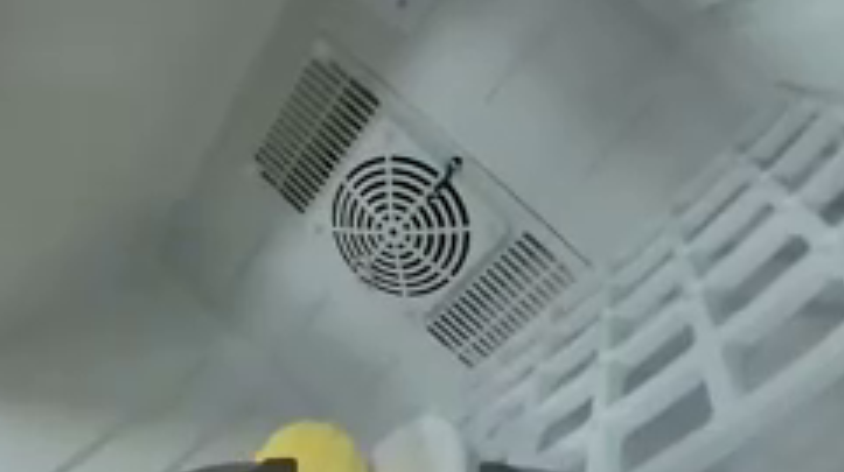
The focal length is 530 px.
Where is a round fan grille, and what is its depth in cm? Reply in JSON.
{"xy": [400, 215], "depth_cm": 27.9}
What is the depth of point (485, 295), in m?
0.276
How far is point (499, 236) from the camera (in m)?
0.264
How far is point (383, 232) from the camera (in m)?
0.286
